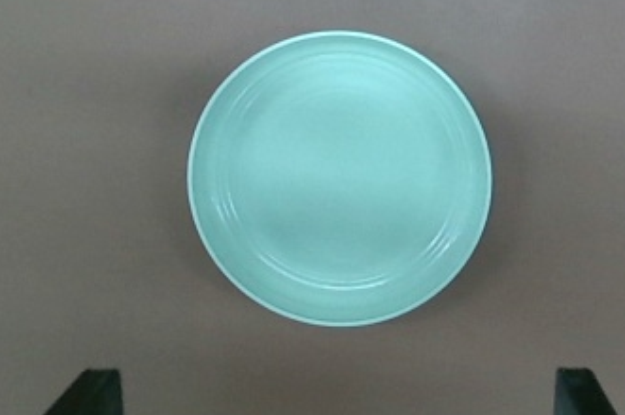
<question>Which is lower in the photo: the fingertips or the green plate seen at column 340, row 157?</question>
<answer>The fingertips</answer>
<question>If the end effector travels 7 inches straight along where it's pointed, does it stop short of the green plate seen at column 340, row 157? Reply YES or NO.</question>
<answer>YES</answer>
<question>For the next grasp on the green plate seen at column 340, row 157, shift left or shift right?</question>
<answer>Left</answer>
